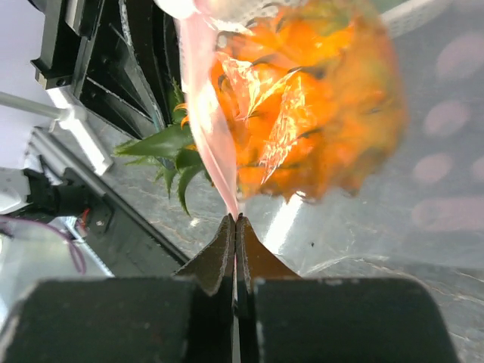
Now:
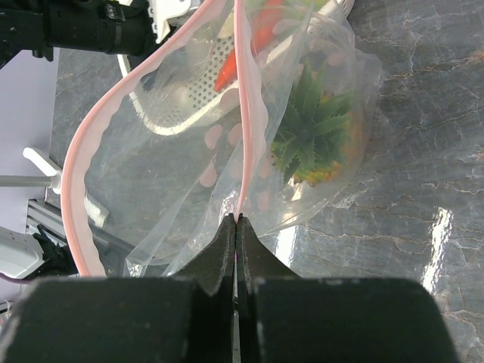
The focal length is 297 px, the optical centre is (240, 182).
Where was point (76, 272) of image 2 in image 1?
[65, 215]
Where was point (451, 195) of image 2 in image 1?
out of view
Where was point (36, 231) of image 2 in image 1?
[33, 163]
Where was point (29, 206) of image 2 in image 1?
[32, 133]
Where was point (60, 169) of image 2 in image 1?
[73, 104]
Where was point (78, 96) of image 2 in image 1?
hidden
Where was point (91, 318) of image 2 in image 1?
on the gripper
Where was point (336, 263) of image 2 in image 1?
hidden
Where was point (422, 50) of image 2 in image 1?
out of view
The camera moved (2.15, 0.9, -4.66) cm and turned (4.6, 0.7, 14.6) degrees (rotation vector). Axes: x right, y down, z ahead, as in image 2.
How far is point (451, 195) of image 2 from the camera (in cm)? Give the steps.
In image 1: out of view, so can't triangulate
Depth ≈ 31.6 cm
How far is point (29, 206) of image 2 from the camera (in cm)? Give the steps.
In image 1: (32, 133)
Lens distortion: small
With the camera's turn undone = (32, 133) rotated by (-4.6, -0.7, -14.6) degrees = (25, 211)
Parallax in y = 211 - 206 = 5 px, too small to triangulate
Depth ≈ 80.9 cm
